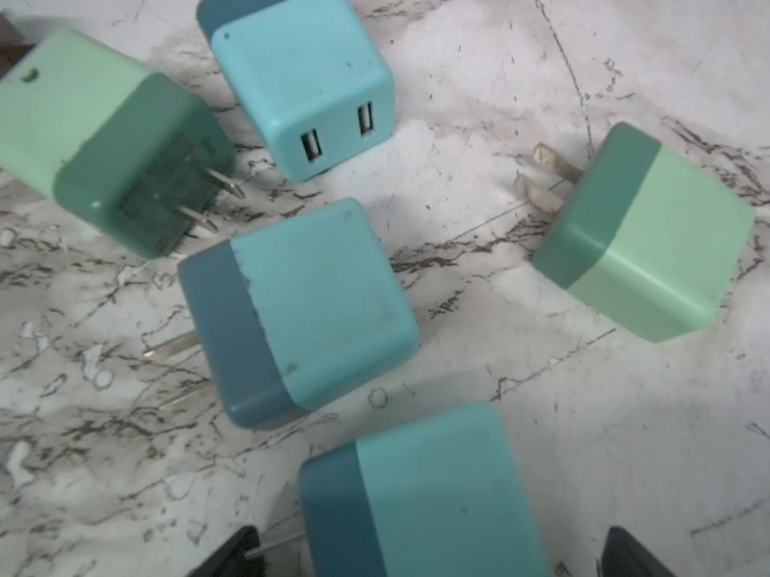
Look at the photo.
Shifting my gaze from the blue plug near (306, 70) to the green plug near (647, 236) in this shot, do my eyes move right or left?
Right
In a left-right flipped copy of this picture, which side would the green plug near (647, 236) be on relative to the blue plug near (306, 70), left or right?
Left
